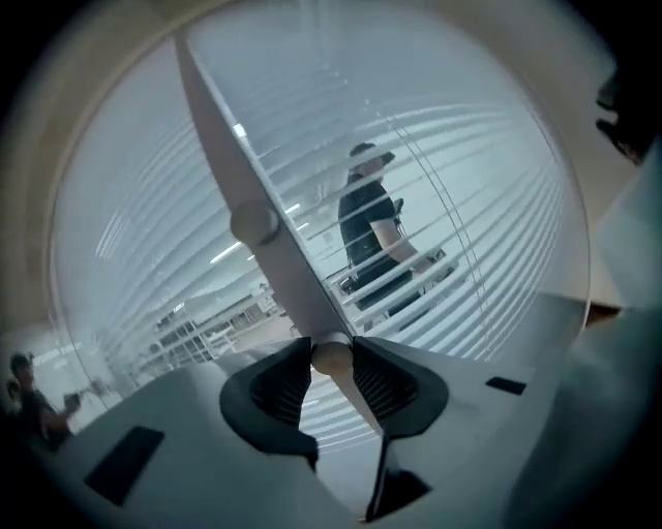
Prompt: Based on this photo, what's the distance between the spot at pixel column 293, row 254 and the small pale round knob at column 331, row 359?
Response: Roughly 7.1 cm.

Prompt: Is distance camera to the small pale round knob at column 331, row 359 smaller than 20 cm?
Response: Yep.

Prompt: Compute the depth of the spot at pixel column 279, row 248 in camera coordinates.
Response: Roughly 9.8 cm.

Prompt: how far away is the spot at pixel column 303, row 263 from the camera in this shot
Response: Roughly 10.1 cm.

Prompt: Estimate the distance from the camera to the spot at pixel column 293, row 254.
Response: Roughly 9.9 cm.

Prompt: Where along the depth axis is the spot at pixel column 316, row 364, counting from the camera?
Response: Roughly 8.8 cm.

